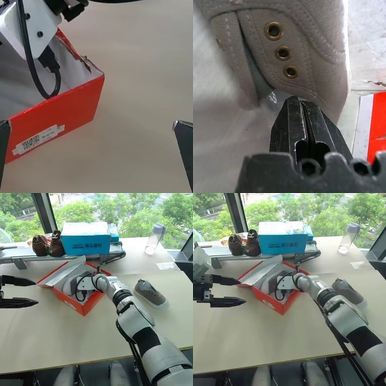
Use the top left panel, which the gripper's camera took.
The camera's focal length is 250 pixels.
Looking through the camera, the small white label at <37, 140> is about 10 in away.
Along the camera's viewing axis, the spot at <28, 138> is 9 in out.
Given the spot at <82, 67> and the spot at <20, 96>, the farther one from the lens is the spot at <20, 96>.
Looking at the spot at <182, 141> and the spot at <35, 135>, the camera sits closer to the spot at <182, 141>.
